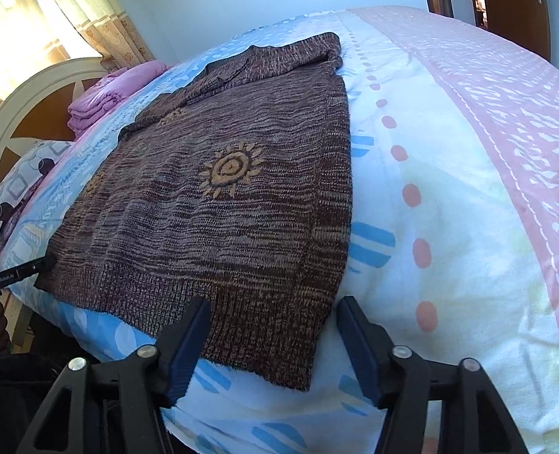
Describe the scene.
A dark brown garment or cloth with a sun-like design is laid out on a bed with a patterned sheet in blue, white and pale purple. Black gripper parts show along the bottom edge, and another dark gripper reaches in from the left. Folded pink fabric and a curved headboard are in the background.
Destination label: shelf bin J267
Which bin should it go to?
It should go to shelf bin J267.
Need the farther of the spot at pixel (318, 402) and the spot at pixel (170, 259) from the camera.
spot at pixel (170, 259)
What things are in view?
Dark brown cloth, bed, patterned sheet, folded pink fabric, headboard, curtain, black grippers
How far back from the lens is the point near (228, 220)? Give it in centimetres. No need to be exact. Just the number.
16
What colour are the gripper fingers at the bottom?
The gripper fingers at the bottom are black.
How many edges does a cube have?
A cube has 12 edges.
